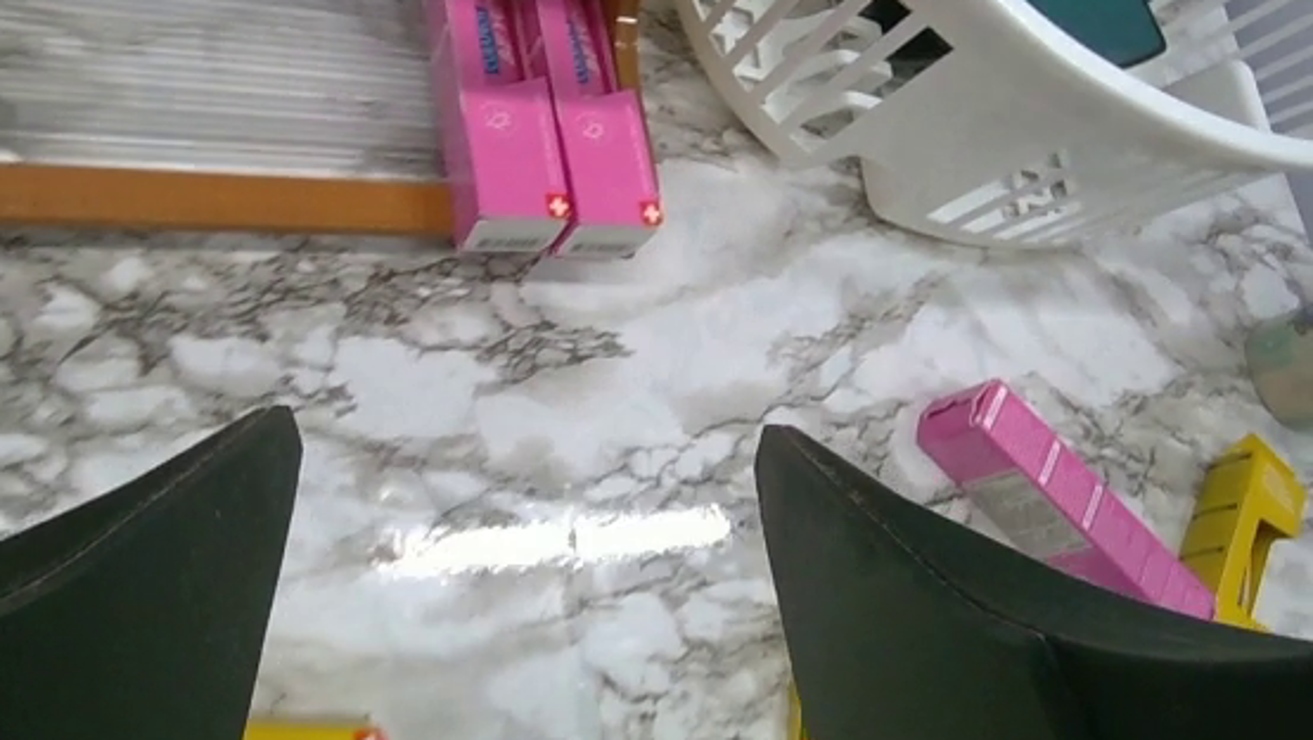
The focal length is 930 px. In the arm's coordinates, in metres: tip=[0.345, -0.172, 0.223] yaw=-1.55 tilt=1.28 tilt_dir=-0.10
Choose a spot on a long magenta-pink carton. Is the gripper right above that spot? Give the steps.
Long magenta-pink carton: at (605, 141)
Spot straight below the gripper: (317, 588)
Offset right in the picture ≈ 0.085 m
Offset up in the picture ≈ 0.167 m
Picture right, in the arm's axes = (cos(yaw), sin(yaw)) = (cos(-1.55), sin(-1.55)) = (0.021, -1.000)
Picture up, in the arm's axes = (-sin(yaw), cos(yaw)) = (1.000, 0.021)
Move = offset right × picture right + offset up × picture up = 0.085 × (0.021, -1.000) + 0.167 × (1.000, 0.021) = (0.169, -0.081) m
Goal = tip + move = (0.345, -0.172) + (0.169, -0.081) = (0.514, -0.253) m
Length of the move = √(0.169² + (-0.081)²) = 0.187 m
Lined up (within 0.02 m)? 0.187 ≥ 0.02, so no
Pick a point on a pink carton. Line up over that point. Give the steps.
Pink carton: at (498, 136)
Spot straight below the gripper: (317, 588)
Offset right in the picture ≈ 0.041 m
Offset up in the picture ≈ 0.159 m
Picture right, in the arm's axes = (cos(yaw), sin(yaw)) = (cos(-1.55), sin(-1.55)) = (0.021, -1.000)
Picture up, in the arm's axes = (-sin(yaw), cos(yaw)) = (1.000, 0.021)
Move = offset right × picture right + offset up × picture up = 0.041 × (0.021, -1.000) + 0.159 × (1.000, 0.021) = (0.160, -0.038) m
Goal = tip + move = (0.345, -0.172) + (0.160, -0.038) = (0.505, -0.210) m
Length of the move = √(0.160² + (-0.038)²) = 0.164 m
Lined up before moving (within 0.02 m)? 0.164 ≥ 0.02, so no
